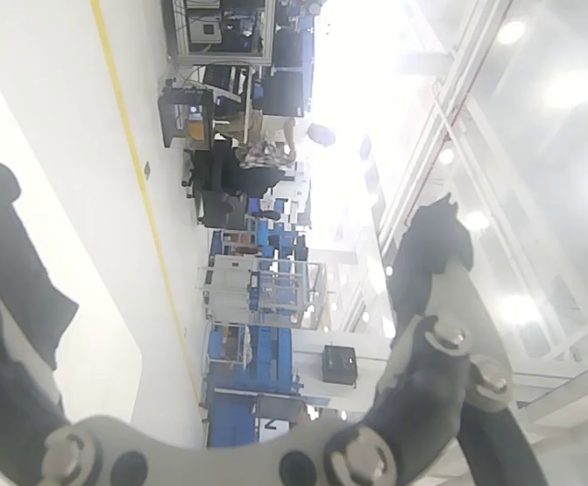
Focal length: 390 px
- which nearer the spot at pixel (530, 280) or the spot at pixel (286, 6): The spot at pixel (286, 6)
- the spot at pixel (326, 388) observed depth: 25.2 ft
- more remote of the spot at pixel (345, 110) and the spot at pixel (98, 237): The spot at pixel (345, 110)
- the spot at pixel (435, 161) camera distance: 30.9 ft
